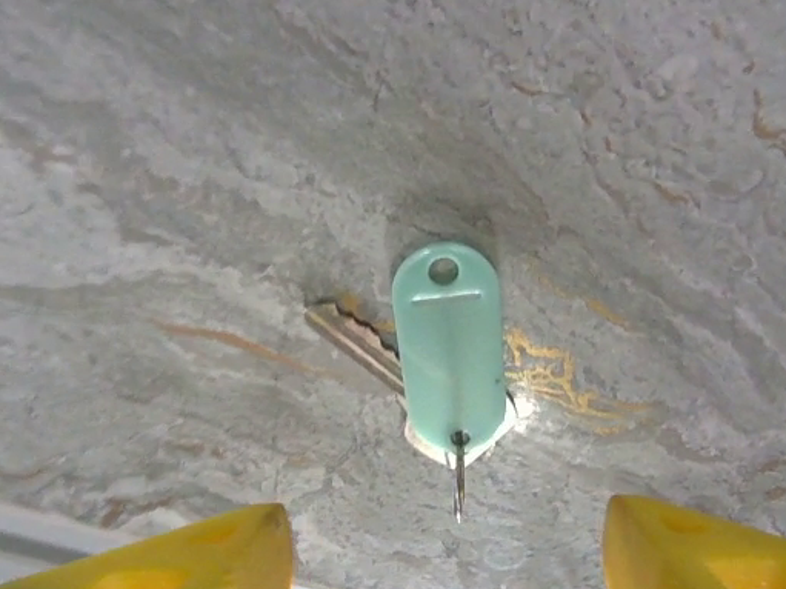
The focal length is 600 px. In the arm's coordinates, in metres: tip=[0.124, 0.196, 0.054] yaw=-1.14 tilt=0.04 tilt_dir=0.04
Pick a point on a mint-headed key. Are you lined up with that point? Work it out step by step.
Mint-headed key: at (448, 345)
Spot straight below the gripper: (443, 391)
Gap right in the picture ≈ 0.001 m
Gap up in the picture ≈ 0.012 m
Picture right, in the arm's axes = (cos(yaw), sin(yaw)) = (cos(-1.14), sin(-1.14)) = (0.418, -0.909)
Picture up, in the arm's axes = (-sin(yaw), cos(yaw)) = (0.909, 0.418)
Move = gap right × picture right + gap up × picture up = 0.001 × (0.418, -0.909) + 0.012 × (0.909, 0.418) = (0.011, 0.004) m
Target = tip + move = (0.124, 0.196) + (0.011, 0.004) = (0.135, 0.200) m
Distance to move = √(0.011² + 0.004²) = 0.012 m
Lined up (within 0.02 m)? 0.012 < 0.02, so yes
